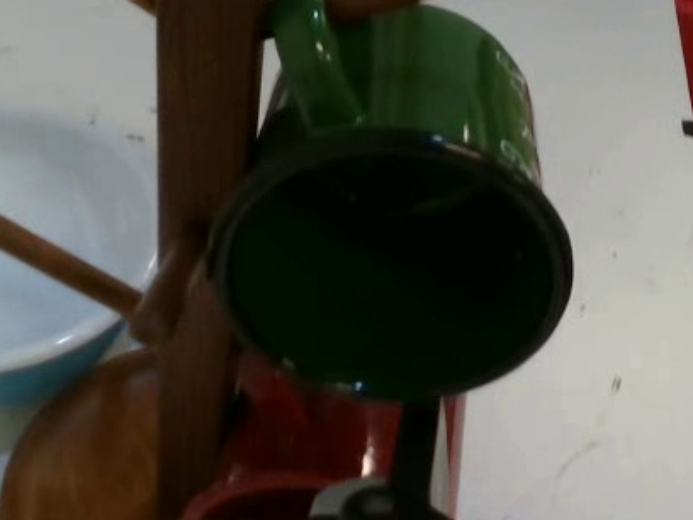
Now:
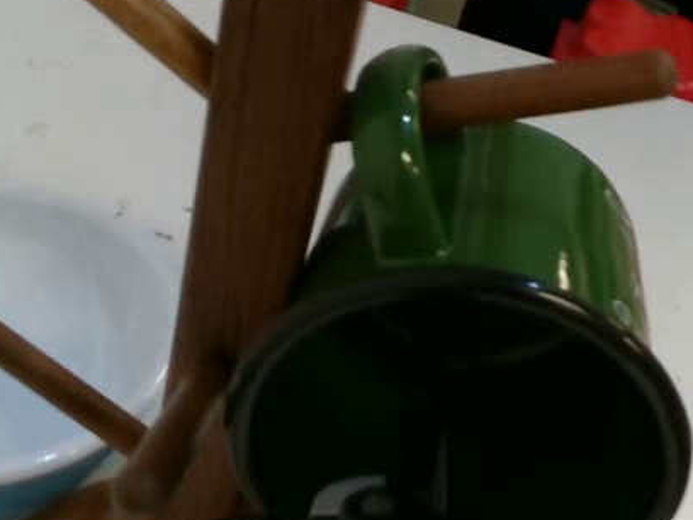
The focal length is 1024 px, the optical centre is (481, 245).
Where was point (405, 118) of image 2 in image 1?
[314, 14]
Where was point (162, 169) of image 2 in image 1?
[122, 74]
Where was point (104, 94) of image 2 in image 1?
[56, 8]
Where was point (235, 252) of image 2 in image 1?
[197, 139]
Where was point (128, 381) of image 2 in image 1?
[125, 268]
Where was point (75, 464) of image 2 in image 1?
[91, 342]
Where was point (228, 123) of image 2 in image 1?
[174, 35]
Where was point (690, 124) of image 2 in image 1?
out of view
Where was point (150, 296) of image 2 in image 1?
[131, 192]
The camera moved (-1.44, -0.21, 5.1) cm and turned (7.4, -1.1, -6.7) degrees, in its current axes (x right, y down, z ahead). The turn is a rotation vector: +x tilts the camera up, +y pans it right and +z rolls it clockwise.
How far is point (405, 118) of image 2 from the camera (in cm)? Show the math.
In image 1: (314, 14)
Lens distortion: small
Corrected for the turn = (314, 14) rotated by (-7.4, 1.1, 6.7) degrees = (357, 134)
Disparity in x = 357 - 405 = -48 px
Pixels from centre = 357 - 481 = -124 px
Depth = (focal length * move right - pixels from centre * move ahead) / disparity = (1024 * (-1.44) - (-124) * 5.1) / (-48) = (-1474.56 - (-632.4)) / (-48) = -842.16 / (-48) = 17.5 cm
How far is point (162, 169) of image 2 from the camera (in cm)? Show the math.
In image 1: (122, 74)
Lens distortion: small
Corrected for the turn = (122, 74) rotated by (-7.4, 1.1, 6.7) degrees = (163, 170)
Disparity in x = 163 - 162 = 1 px, too small to triangulate
Depth by eye: about 56.4 cm
